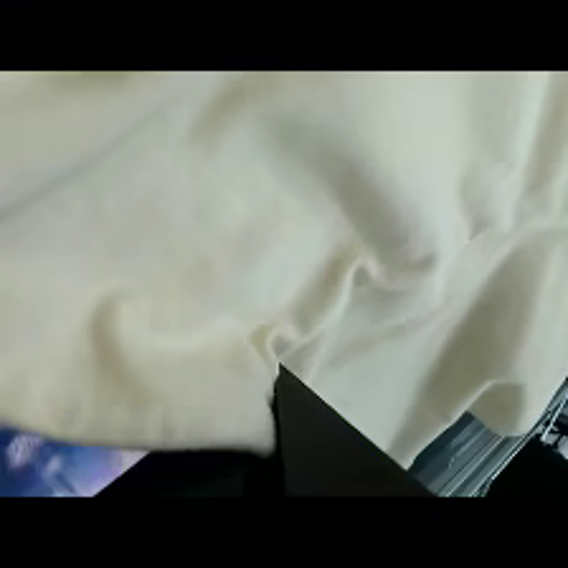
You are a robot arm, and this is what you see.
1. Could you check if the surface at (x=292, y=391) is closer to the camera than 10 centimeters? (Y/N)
N
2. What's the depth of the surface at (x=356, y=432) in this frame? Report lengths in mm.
Depth: 134 millimeters.
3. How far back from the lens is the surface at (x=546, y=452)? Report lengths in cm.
The surface at (x=546, y=452) sits about 57.6 centimeters away.
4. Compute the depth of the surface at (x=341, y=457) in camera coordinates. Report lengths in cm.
Estimated at 12.4 centimeters.
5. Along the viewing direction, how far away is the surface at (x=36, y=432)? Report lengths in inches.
It's roughly 5.2 inches from the lens.
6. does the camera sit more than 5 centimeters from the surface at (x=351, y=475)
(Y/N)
Y
